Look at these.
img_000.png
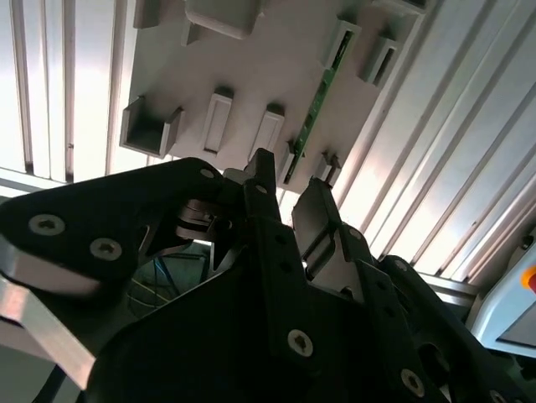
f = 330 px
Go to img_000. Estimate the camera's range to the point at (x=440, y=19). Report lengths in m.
About 0.264 m

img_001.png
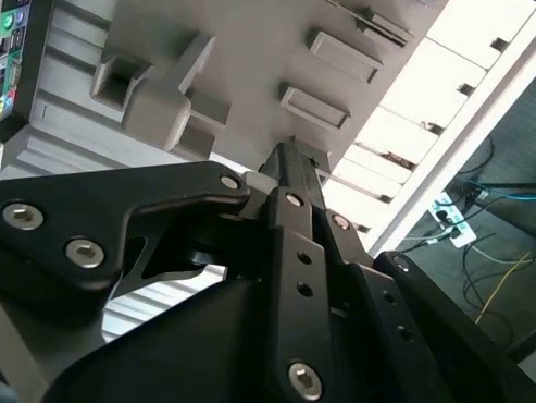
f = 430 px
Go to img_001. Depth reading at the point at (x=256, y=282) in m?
About 0.093 m

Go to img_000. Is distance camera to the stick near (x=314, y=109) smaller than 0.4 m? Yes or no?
Yes

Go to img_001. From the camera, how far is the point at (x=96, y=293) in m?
About 0.070 m

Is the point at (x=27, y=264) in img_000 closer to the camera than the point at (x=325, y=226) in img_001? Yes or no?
Yes

